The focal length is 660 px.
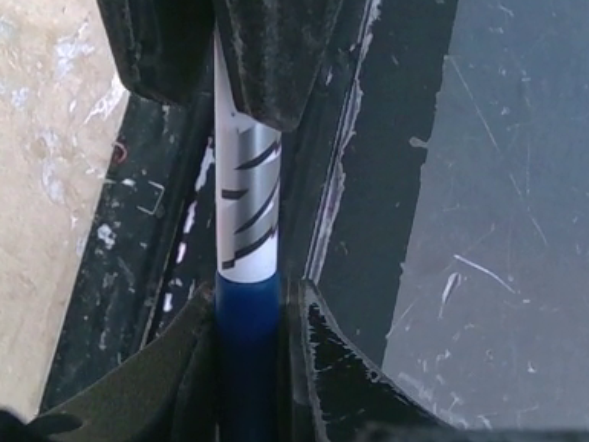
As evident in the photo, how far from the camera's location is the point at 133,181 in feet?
0.868

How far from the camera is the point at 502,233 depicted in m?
0.356

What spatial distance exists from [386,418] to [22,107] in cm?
21.3

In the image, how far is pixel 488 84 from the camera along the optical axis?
352 mm

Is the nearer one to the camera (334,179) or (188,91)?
(188,91)

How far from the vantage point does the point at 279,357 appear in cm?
10.9

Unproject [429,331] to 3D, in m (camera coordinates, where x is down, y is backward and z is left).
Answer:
(0.054, -0.329, -0.067)

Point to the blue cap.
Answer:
[248,387]

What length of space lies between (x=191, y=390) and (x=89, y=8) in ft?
0.697

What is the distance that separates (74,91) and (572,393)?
314mm

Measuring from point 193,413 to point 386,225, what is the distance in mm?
247

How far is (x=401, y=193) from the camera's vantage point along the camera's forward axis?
0.322 meters

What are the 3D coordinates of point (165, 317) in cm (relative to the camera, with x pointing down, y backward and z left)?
(3.8, -26.7, 5.2)

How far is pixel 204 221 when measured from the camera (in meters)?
0.277

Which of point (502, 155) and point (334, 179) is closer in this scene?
point (334, 179)

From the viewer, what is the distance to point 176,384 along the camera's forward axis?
3.45 inches

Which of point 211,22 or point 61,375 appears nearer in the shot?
point 211,22

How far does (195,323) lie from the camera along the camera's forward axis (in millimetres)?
113
